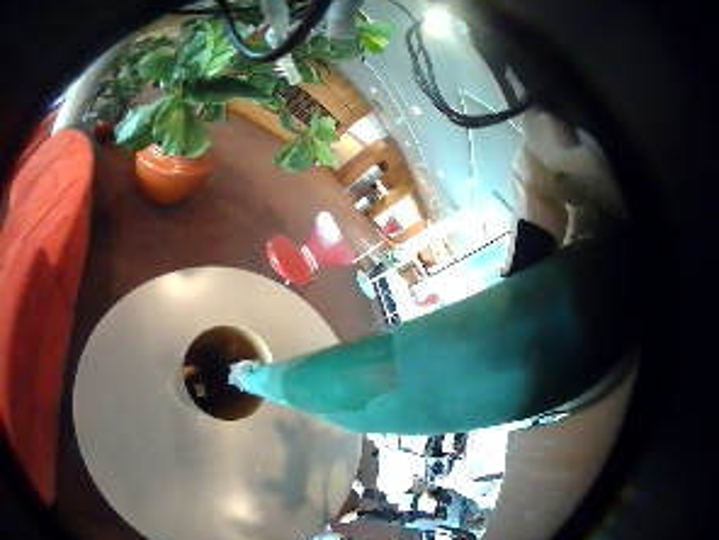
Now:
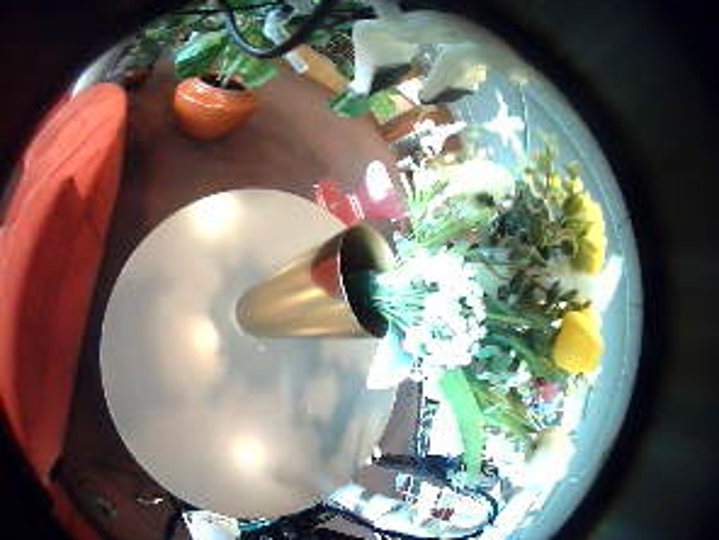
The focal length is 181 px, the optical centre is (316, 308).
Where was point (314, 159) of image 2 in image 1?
[270, 214]
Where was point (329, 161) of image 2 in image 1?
[283, 216]
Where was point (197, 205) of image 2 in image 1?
[139, 292]
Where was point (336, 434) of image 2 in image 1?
[295, 488]
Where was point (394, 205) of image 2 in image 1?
[349, 249]
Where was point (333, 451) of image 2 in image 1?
[296, 504]
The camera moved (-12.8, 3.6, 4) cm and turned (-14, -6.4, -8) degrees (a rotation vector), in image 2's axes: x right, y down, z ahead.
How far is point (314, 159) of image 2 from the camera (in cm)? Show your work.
Match in image 1: (270, 214)
Lens distortion: too large to triangulate
Depth by eye ≈ 191.6 cm
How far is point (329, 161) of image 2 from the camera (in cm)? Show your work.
Match in image 1: (283, 216)
Lens distortion: too large to triangulate
Depth by eye ≈ 213.1 cm
